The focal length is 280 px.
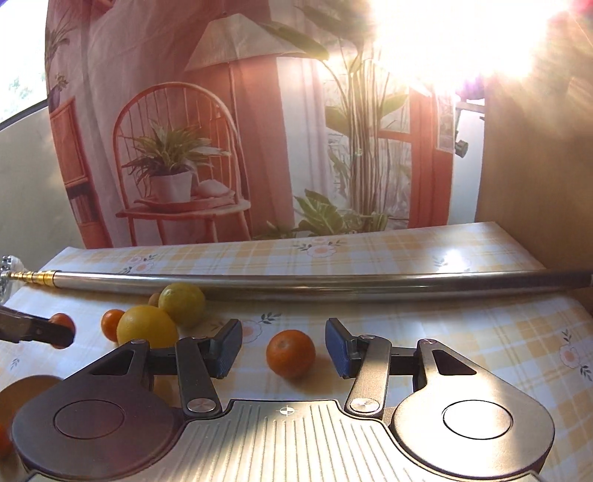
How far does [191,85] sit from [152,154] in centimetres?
22.2

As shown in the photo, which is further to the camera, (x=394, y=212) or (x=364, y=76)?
(x=394, y=212)

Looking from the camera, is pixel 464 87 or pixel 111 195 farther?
pixel 111 195

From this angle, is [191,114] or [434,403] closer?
[434,403]

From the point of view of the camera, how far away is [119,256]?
431 millimetres

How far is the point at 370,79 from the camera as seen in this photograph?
1.533ft

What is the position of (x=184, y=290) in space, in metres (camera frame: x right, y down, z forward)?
(-0.094, 0.029, 0.250)

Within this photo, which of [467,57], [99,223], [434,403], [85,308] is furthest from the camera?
[99,223]

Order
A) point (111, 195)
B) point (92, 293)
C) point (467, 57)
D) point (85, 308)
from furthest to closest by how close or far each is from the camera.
point (111, 195), point (467, 57), point (92, 293), point (85, 308)

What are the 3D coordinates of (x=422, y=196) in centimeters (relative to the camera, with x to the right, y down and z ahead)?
(31.5, -14.5, 56.9)

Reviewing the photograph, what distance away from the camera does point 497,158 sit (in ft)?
1.147

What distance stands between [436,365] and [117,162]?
88.5 cm

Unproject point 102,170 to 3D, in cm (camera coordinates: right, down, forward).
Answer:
(-57.4, -28.3, 70.5)

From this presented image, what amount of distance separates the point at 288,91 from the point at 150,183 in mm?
458

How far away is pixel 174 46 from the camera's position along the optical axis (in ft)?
1.589

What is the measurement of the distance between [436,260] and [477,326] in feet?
0.401

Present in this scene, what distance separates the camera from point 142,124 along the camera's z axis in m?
0.611

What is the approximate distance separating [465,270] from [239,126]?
547 millimetres

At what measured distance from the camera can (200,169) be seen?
661 millimetres

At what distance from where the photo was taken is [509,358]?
0.554ft

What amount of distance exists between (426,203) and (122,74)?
2.831ft

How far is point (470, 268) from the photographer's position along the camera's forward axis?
0.946ft

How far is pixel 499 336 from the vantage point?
0.192 m
